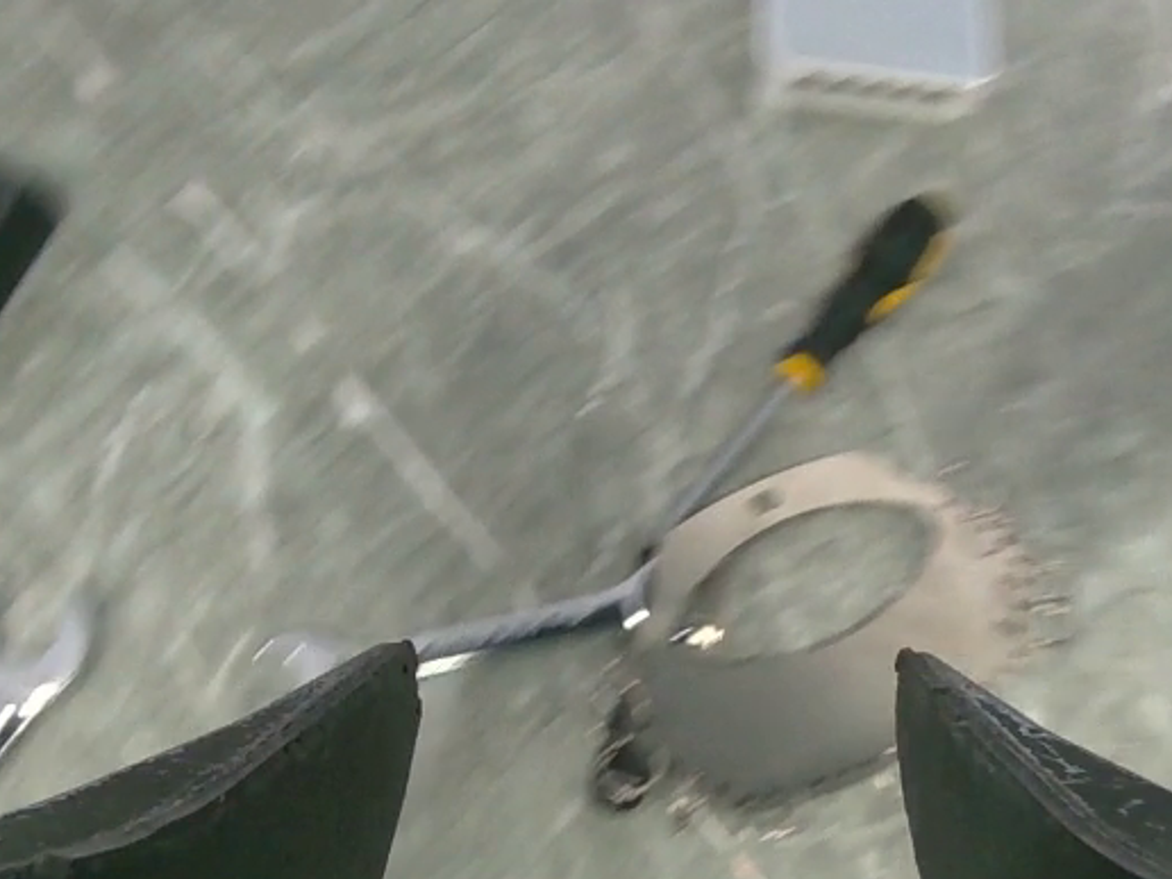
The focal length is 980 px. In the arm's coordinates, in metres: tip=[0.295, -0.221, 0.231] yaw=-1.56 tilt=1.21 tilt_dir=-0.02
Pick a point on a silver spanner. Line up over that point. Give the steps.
Silver spanner: at (5, 691)
Going straight down, the gripper lands at: (623, 790)
Error right in the image ≈ -0.218 m
Error up in the image ≈ 0.027 m
Image right, in the arm's axes = (cos(yaw), sin(yaw)) = (cos(-1.56), sin(-1.56)) = (0.011, -1.000)
Image up, in the arm's axes = (-sin(yaw), cos(yaw)) = (1.000, 0.011)
Move = error right * image right + error up * image up = -0.218 * (0.011, -1.000) + 0.027 * (1.000, 0.011) = (0.025, 0.218) m
Goal = tip + move = (0.295, -0.221) + (0.025, 0.218) = (0.320, -0.003) m
Length of the move = sqrt(0.025^2 + 0.218^2) = 0.219 m
Lined up to begin with (within 0.02 m)? 0.219 >= 0.02, so no
